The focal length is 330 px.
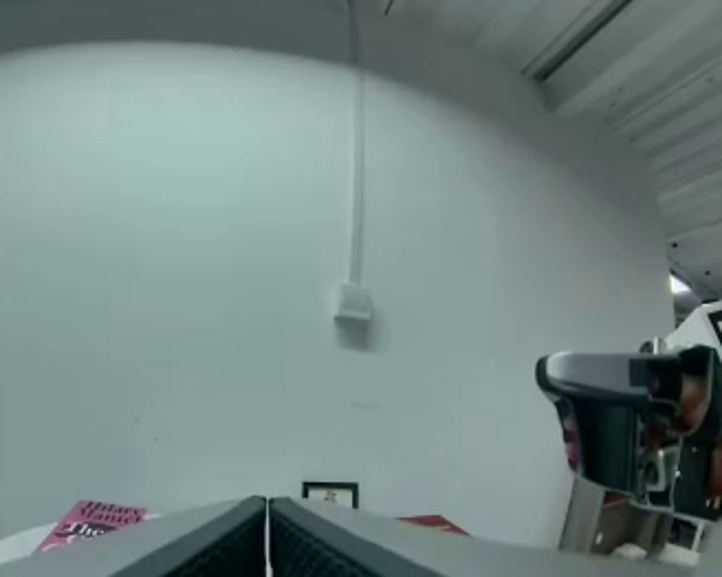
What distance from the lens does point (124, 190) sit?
743 millimetres

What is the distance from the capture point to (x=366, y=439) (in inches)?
33.51

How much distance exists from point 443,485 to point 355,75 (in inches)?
53.16

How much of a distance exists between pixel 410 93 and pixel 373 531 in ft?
4.471

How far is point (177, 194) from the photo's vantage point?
79.7 cm

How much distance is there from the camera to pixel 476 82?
1.358 m

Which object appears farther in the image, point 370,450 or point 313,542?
point 370,450

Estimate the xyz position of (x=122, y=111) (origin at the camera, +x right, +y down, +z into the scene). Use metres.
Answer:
(-0.667, -0.572, 0.787)

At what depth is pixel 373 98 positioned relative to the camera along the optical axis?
1.117 metres

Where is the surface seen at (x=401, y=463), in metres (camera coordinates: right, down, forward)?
(0.134, 0.480, 0.877)

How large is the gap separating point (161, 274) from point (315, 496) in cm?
70.2

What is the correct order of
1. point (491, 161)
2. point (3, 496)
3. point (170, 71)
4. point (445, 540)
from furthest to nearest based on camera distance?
point (491, 161) → point (170, 71) → point (3, 496) → point (445, 540)

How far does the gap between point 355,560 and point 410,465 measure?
0.945m

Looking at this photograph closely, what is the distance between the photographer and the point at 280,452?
756 mm

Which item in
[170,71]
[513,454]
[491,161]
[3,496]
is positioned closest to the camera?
[3,496]

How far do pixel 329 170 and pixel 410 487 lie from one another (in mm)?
944

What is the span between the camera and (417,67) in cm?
124.5

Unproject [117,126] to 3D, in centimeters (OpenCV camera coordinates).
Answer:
(-66.9, -51.3, 77.2)

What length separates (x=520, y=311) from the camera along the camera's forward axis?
115.2cm

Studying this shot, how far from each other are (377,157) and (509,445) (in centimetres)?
100.5

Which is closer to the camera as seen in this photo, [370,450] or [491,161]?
[370,450]

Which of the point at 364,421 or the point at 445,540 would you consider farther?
the point at 364,421

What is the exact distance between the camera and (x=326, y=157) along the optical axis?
3.248 feet
